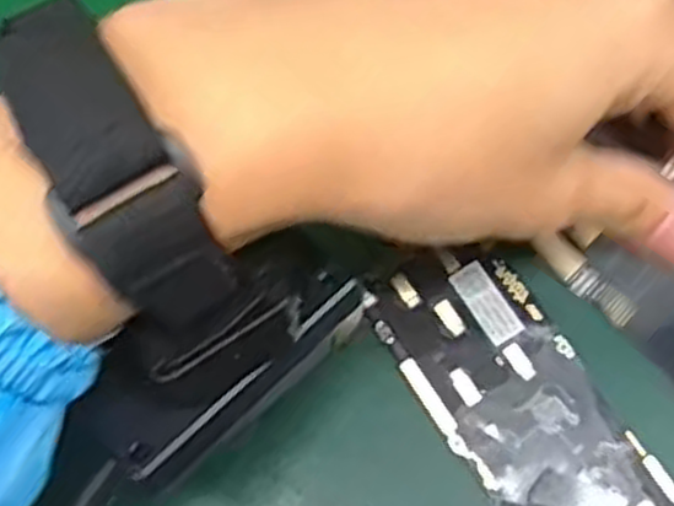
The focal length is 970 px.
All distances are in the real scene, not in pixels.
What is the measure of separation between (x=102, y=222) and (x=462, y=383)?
0.434ft

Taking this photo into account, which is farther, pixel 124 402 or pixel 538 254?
pixel 538 254

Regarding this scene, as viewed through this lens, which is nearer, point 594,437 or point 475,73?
point 475,73

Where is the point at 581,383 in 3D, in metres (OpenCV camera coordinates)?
(0.070, 0.037, 0.275)

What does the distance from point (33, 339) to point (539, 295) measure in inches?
6.04

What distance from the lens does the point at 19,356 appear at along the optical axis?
0.18 m

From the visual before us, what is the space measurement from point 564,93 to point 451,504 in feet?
0.39

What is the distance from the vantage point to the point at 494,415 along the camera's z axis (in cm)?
27.3

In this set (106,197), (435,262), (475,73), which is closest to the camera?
(106,197)

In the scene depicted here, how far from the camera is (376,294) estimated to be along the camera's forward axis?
288 mm

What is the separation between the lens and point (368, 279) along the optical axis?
0.945 feet

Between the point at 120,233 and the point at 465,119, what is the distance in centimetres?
7.5

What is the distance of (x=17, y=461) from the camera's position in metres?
0.20

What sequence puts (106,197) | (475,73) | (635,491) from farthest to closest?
(635,491) → (475,73) → (106,197)

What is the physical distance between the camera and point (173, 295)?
21.5 cm

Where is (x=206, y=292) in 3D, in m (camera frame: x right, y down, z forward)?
(-0.029, 0.009, 0.217)

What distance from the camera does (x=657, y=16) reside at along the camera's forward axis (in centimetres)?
21.5

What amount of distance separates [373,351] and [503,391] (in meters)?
0.04

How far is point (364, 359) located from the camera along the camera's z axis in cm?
28.4

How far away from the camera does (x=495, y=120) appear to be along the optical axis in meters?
0.21

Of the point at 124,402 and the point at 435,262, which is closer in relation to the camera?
the point at 124,402

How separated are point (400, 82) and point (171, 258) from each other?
0.190 ft

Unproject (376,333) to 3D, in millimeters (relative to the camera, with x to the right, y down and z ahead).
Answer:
(12, 24, 285)
